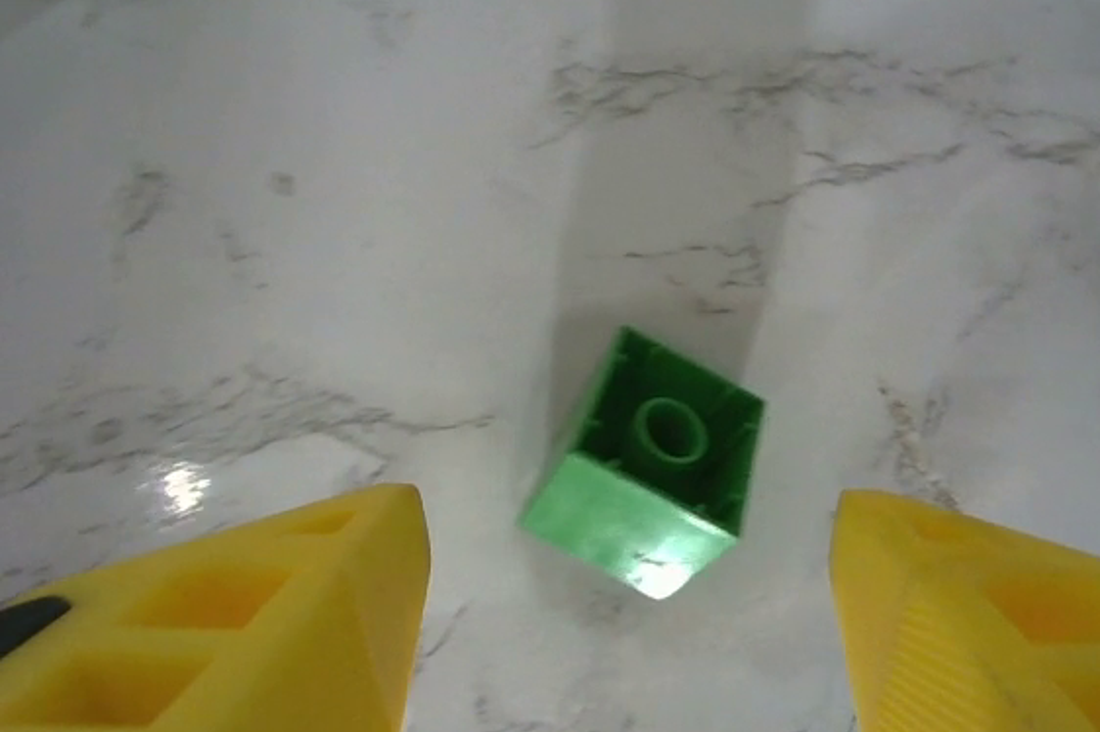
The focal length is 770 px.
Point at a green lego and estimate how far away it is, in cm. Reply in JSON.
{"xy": [641, 498], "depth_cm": 12.2}
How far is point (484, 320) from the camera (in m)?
0.151
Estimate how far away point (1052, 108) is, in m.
0.163
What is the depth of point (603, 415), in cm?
13.3
